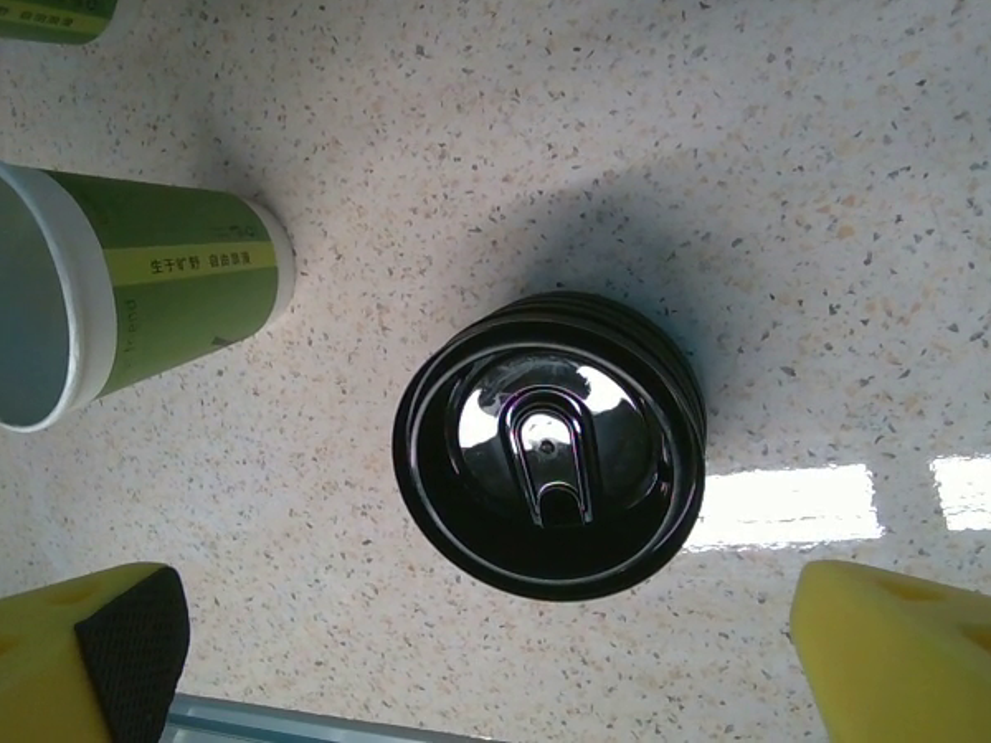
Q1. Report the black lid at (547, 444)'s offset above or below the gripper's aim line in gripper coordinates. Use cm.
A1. 4.1 cm down

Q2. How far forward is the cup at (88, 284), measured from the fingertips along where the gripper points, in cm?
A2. 10.8 cm

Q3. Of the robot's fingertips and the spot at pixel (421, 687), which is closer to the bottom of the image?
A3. the spot at pixel (421, 687)

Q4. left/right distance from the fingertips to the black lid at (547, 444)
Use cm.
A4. 2.0 cm right

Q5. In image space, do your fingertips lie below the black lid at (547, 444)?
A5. yes

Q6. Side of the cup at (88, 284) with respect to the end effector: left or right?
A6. left

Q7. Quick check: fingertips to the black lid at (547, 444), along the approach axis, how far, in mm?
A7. 97 mm

